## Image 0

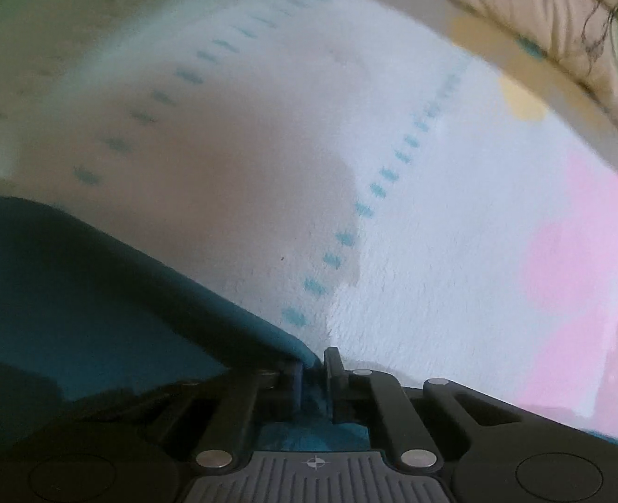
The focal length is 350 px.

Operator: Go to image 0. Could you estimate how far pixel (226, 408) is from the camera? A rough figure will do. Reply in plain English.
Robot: The photo places pixel (226, 408) at a depth of 7 centimetres.
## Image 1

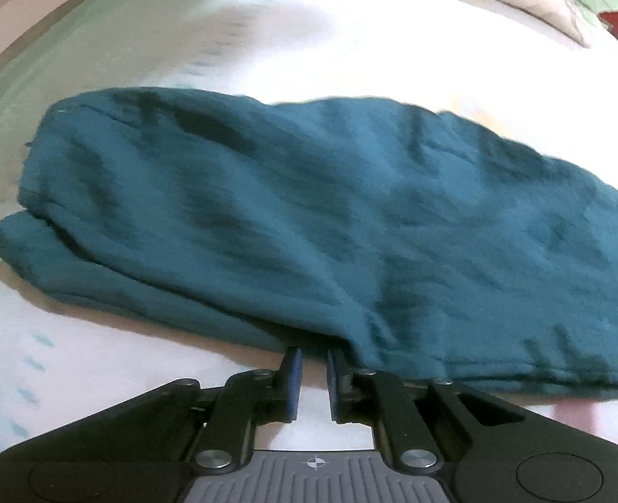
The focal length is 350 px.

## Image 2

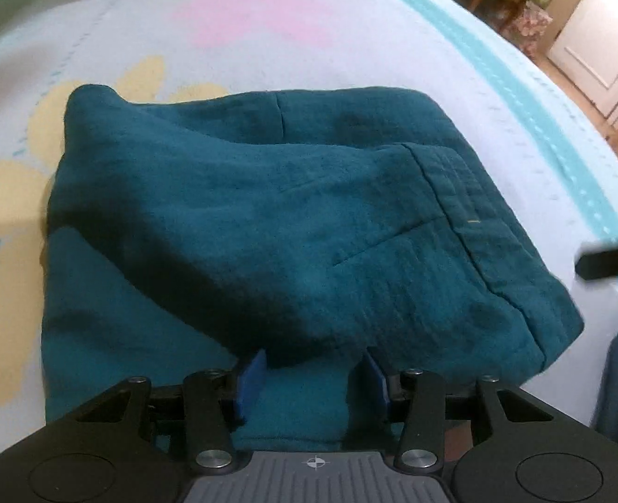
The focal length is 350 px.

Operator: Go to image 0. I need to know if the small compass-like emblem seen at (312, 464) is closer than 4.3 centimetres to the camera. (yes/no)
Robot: No.
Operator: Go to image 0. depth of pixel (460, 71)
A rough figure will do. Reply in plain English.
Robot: Pixel (460, 71) lies at roughly 26 centimetres from the camera.
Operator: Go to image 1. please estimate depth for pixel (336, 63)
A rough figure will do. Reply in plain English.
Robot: The camera sees pixel (336, 63) at a depth of 34 centimetres.
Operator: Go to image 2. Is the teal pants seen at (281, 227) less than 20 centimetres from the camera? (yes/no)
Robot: Yes.
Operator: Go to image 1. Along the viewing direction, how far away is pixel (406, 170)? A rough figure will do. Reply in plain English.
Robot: The scene depth at pixel (406, 170) is 25 centimetres.
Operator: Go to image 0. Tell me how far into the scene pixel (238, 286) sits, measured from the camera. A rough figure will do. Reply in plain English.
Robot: In camera coordinates, pixel (238, 286) has a depth of 17 centimetres.
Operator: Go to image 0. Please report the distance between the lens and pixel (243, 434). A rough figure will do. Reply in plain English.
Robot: Measured from the camera, pixel (243, 434) is 6 centimetres away.
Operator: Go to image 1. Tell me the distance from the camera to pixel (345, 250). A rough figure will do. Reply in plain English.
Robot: Relative to the camera, pixel (345, 250) sits at a depth of 22 centimetres.
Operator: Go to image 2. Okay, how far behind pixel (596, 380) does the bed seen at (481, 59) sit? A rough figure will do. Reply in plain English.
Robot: How much farther the bed seen at (481, 59) is than pixel (596, 380) from the camera: 27 centimetres.
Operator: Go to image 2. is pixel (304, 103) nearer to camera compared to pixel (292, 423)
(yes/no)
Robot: No.
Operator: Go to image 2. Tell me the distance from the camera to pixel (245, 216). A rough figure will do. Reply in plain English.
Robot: The distance from the camera to pixel (245, 216) is 15 centimetres.
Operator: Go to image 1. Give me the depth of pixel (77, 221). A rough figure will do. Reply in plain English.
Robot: Pixel (77, 221) is at a depth of 20 centimetres.
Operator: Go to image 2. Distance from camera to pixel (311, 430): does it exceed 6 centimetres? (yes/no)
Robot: Yes.
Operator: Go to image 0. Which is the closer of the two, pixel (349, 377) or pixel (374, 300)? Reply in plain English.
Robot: In the comparison between pixel (349, 377) and pixel (374, 300), the closer to the camera is pixel (349, 377).
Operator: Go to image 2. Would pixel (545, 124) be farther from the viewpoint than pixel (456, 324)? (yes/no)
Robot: Yes.
